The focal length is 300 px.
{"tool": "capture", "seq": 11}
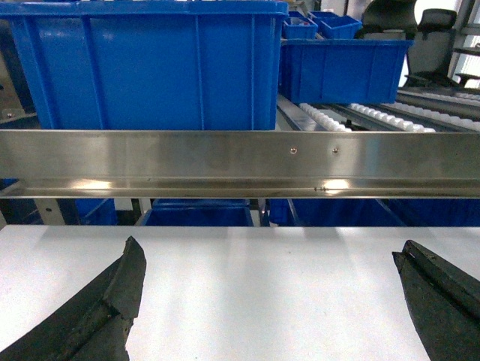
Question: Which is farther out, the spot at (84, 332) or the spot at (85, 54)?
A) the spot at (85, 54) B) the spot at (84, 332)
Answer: A

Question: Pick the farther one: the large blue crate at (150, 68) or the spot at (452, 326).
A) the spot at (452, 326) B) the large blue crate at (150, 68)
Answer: B

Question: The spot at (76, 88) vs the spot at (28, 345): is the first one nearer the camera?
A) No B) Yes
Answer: A

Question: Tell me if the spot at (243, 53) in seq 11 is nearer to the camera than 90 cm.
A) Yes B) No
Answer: A

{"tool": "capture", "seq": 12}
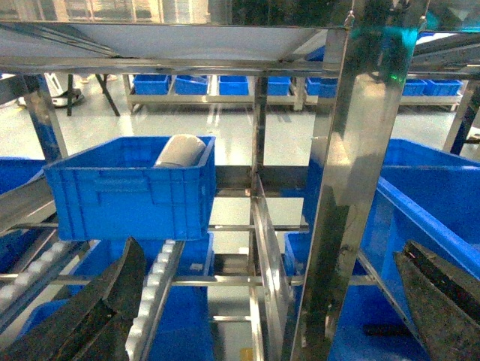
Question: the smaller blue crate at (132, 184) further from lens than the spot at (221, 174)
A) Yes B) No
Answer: B

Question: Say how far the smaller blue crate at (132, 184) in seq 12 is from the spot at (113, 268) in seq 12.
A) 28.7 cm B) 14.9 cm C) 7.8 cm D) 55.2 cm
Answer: D

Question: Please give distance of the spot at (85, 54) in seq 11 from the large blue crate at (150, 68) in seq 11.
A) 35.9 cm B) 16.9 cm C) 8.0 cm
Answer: C

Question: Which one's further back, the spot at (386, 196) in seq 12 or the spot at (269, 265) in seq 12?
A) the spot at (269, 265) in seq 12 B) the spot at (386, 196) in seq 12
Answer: A

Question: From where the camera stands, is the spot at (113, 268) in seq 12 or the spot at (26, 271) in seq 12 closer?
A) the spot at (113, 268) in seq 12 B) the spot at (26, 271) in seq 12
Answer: A

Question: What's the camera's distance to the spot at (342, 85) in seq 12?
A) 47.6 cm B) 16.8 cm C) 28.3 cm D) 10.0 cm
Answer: B

